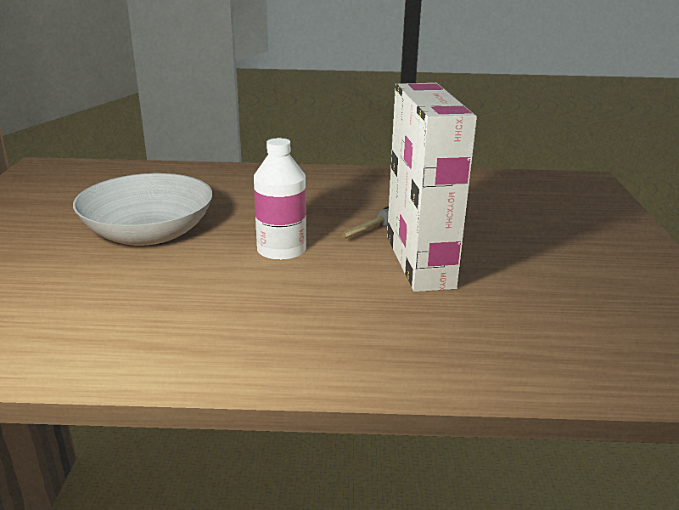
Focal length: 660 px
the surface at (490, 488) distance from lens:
153.2 cm
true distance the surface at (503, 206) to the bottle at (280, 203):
39.9 cm
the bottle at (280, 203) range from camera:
84.7 cm
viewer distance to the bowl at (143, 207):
99.8 cm
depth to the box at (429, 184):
75.0 cm
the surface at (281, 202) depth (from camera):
84.7 cm
